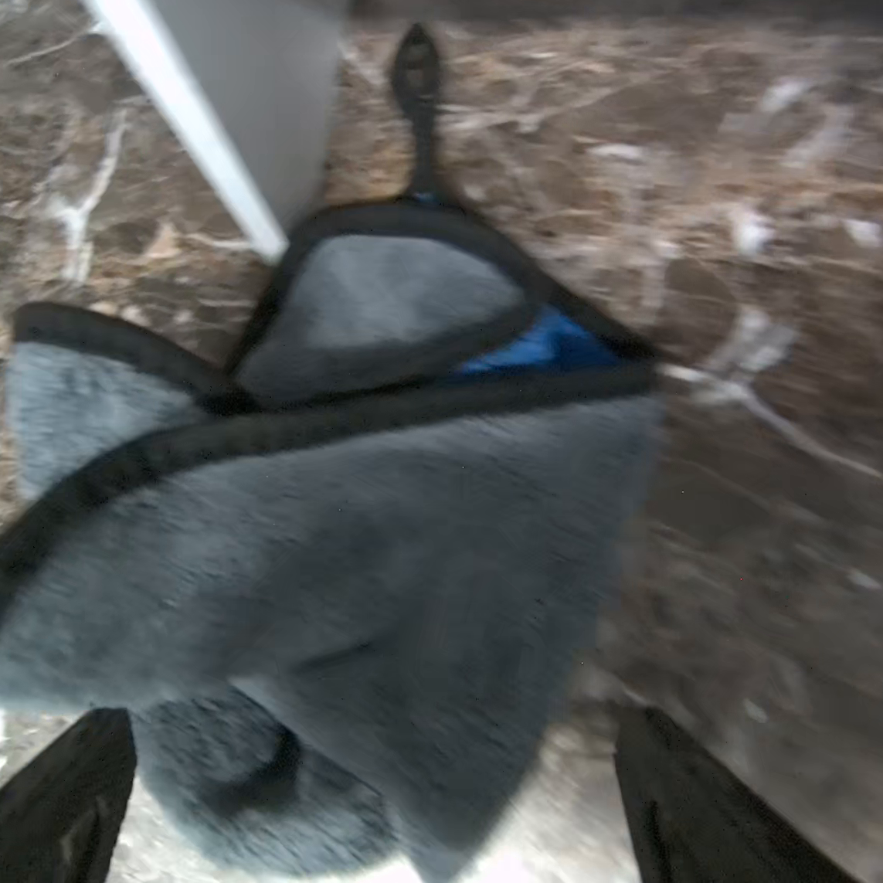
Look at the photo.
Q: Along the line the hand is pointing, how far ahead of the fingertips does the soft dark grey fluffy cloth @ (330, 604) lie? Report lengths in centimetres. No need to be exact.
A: 4cm.
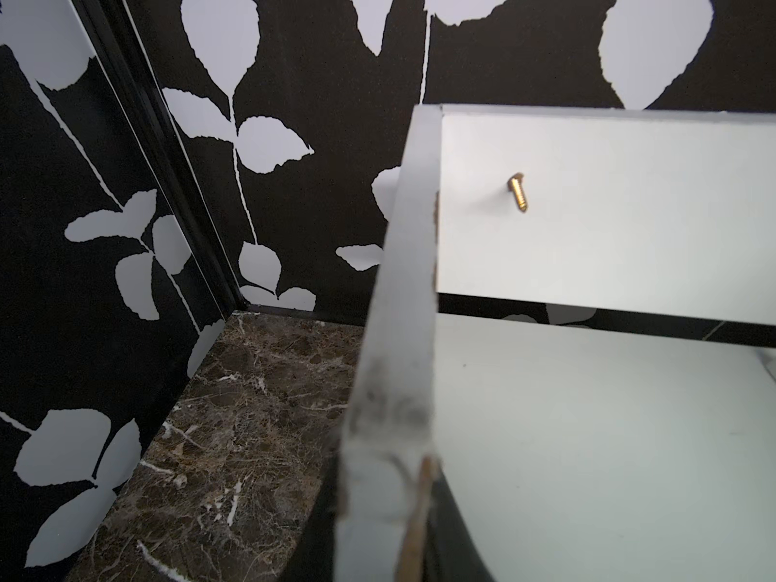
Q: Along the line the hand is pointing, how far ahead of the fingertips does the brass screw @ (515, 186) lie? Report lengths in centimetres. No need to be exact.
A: 6cm.
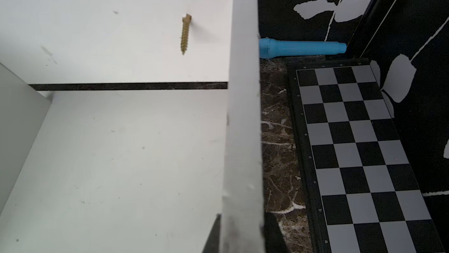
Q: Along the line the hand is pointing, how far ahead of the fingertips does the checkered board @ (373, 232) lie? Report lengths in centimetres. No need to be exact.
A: 14cm.
